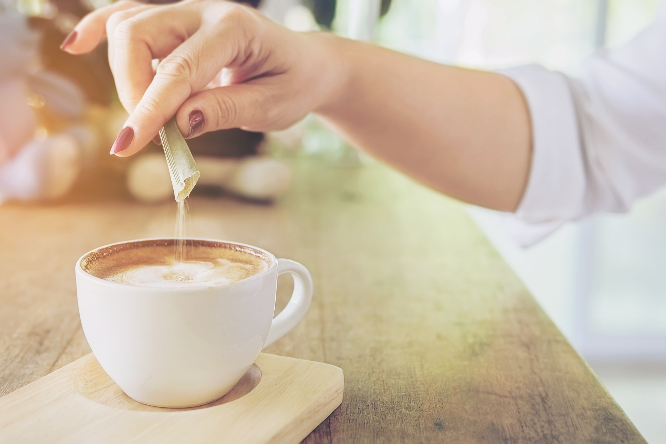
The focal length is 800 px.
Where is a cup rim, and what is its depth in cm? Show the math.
Pixel: (186, 288)
Opposite edges: (74, 270), (276, 262)
Size in pixels = sqrt((276 - 74)**2 + (270 - 262)**2) = 202 px
Real size ~ 9.4 cm
Distance = focal length * real size / size in pixels = 800 * 9.4 / 202 = 37.2 cm
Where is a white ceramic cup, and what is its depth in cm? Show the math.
Pixel: (186, 328)
Opposite edges: (88, 342), (306, 310)
Size in pixels = sqrt((306 - 88)**2 + (342 - 310)**2) = 220 px
Real size ~ 9.9 cm
Distance = focal length * real size / size in pixels = 800 * 9.9 / 220 = 36.0 cm
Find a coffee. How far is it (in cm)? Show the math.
Pixel: (170, 269)
Opposite edges: (81, 264), (269, 263)
Size in pixels = sqrt((269 - 81)**2 + (264 - 263)**2) = 188 px
Real size ~ 9.4 cm
Distance = focal length * real size / size in pixels = 800 * 9.4 / 188 = 40.0 cm
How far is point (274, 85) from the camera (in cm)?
48.6
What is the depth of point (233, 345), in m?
0.368
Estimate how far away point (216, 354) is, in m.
0.364
